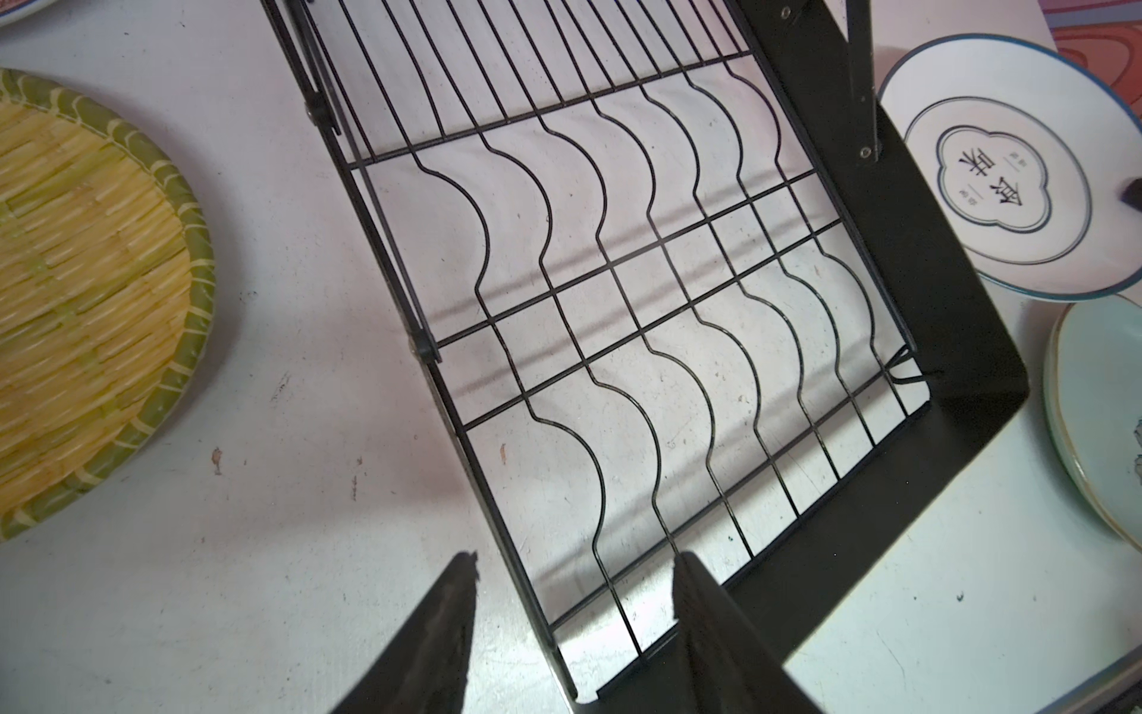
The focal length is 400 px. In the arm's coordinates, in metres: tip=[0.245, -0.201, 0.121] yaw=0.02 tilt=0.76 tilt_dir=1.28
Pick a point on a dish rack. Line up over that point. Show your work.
Dish rack: pixel (711, 343)
Going straight down, the gripper lands at: (507, 519)
Offset right in the image ≈ 0.109 m
Offset up in the image ≈ 0.086 m
Image right, in the arm's axes = (cos(yaw), sin(yaw)) = (cos(0.02), sin(0.02)) = (1.000, 0.020)
Image up, in the arm's axes = (-sin(yaw), cos(yaw)) = (-0.020, 1.000)
Move = offset right × image right + offset up × image up = 0.109 × (1.000, 0.020) + 0.086 × (-0.020, 1.000) = (0.107, 0.088) m
Target = tip + move = (0.245, -0.201) + (0.107, 0.088) = (0.352, -0.113) m
Distance to move = √(0.107² + 0.088²) = 0.139 m
Lined up before moving (within 0.02 m)? 0.139 ≥ 0.02, so no
